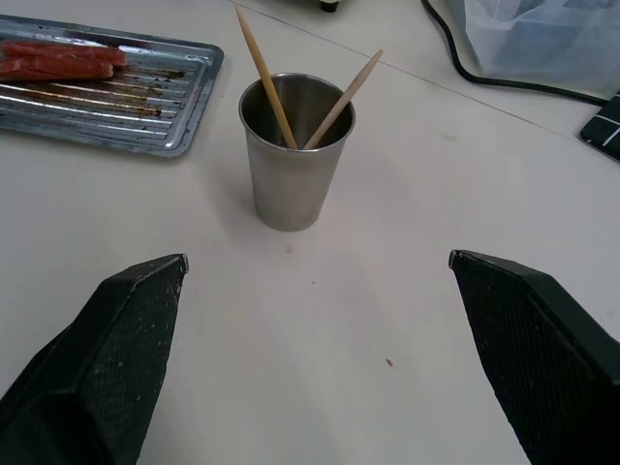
Depth estimate for the surface at <504, 23>, please. (Unit: cm) No need to be exact. Just the number.

35

Find the cup. Give the pixel, then the depth in cm.

<292, 178>, 22 cm

